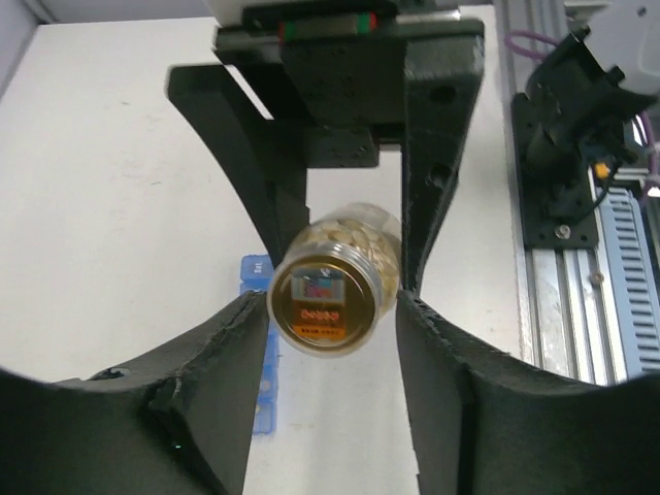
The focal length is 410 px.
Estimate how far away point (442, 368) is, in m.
0.086
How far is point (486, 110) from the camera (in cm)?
47.8
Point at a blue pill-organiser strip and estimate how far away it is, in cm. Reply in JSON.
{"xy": [258, 270], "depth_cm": 41.0}
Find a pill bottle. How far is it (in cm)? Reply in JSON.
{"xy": [333, 288], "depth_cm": 13.7}
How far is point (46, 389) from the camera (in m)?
0.041
